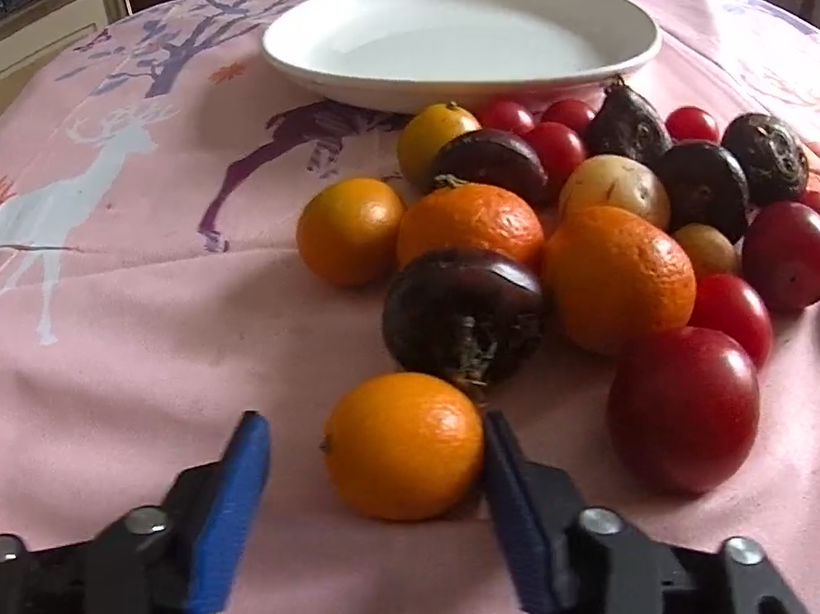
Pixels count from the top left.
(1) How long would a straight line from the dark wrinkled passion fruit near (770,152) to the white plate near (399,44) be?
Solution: 262 millimeters
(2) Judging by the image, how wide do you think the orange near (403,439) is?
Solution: 37 millimeters
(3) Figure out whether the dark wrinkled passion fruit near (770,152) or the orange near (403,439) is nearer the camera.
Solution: the orange
